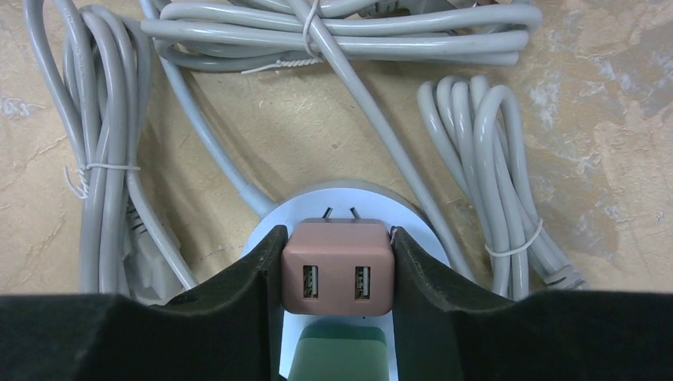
Let me know the depth of the green plug at x=336, y=352. 142 mm.
The dusty-pink square USB plug at x=336, y=278 closer than pixel x=624, y=235? Yes.
I want to know how far the green plug at x=336, y=352 is from pixel x=624, y=235. 162 mm.
Which of pixel x=275, y=200 and pixel x=267, y=24 is at the greater distance from the camera? Pixel x=275, y=200.
distance camera pixel x=528, y=247 162 mm.
Which has more distance from the camera: pixel x=253, y=194 or pixel x=216, y=232? Pixel x=216, y=232.
Is pixel x=263, y=142 more than 86 mm from where the picture was taken? Yes.
What's the 3D distance pixel x=267, y=24 to the dusty-pink square USB plug at x=336, y=278? 110 mm.
